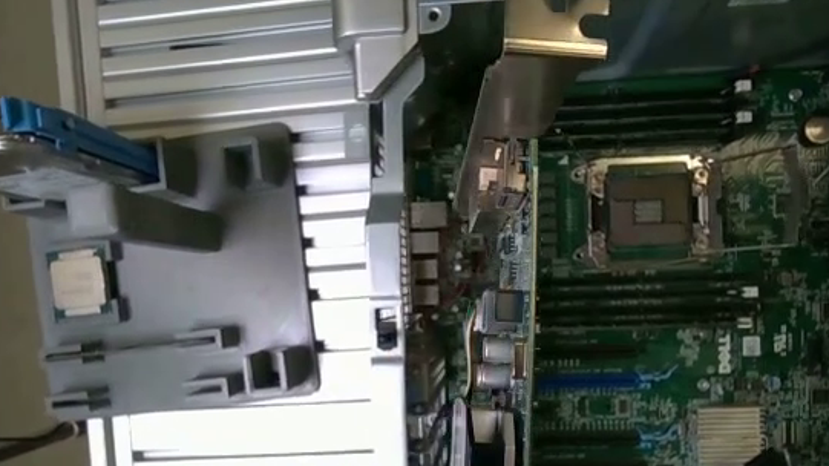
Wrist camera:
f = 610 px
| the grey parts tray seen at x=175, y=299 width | 21.5cm. |
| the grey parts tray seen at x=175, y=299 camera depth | 46.5cm. |
